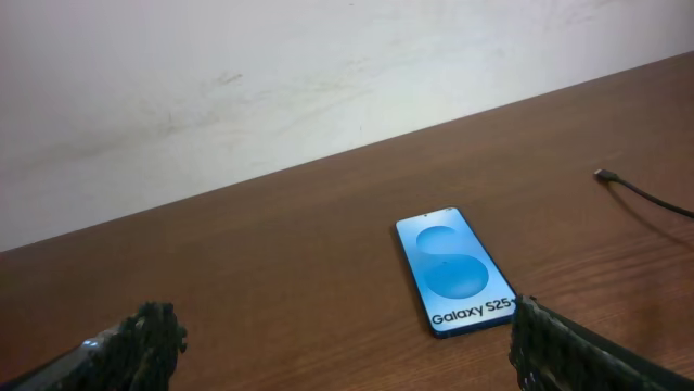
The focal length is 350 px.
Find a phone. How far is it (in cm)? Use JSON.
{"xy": [466, 291], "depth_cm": 30.1}
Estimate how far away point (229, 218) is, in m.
0.52
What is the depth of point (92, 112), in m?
0.53
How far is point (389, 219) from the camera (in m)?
0.43
